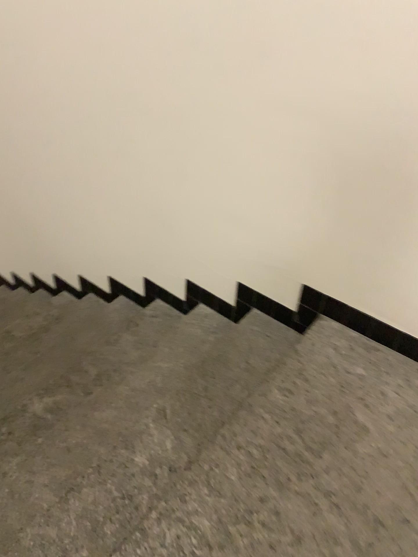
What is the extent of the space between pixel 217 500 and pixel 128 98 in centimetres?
152

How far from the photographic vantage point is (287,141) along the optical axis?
1554mm

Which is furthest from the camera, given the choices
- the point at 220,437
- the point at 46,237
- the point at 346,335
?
the point at 46,237

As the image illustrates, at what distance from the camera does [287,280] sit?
1.87m

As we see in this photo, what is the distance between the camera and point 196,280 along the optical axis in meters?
2.23

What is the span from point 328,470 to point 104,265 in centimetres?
177

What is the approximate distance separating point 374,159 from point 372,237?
0.88 ft

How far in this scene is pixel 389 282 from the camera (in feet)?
5.19

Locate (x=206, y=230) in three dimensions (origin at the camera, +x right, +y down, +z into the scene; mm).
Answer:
(-6, -182, 2018)

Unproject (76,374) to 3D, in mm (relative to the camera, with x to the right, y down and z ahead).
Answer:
(-607, 468, 2135)

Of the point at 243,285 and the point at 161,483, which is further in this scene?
the point at 243,285

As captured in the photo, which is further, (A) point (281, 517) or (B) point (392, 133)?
(B) point (392, 133)

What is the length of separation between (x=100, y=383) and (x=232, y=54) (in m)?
1.40

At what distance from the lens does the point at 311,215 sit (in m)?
1.65

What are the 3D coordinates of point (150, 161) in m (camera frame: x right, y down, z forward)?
(-0.25, -0.49, 2.02)

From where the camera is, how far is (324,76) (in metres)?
1.36

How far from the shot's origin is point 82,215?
8.44ft

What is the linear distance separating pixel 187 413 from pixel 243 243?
71 centimetres

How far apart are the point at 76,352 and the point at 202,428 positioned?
3.31ft

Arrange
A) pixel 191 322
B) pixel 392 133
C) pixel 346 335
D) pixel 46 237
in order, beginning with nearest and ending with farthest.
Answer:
pixel 392 133
pixel 346 335
pixel 191 322
pixel 46 237

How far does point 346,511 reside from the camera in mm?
1249

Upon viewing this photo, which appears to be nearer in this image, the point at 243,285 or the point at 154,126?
the point at 154,126

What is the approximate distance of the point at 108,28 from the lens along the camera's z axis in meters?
1.79
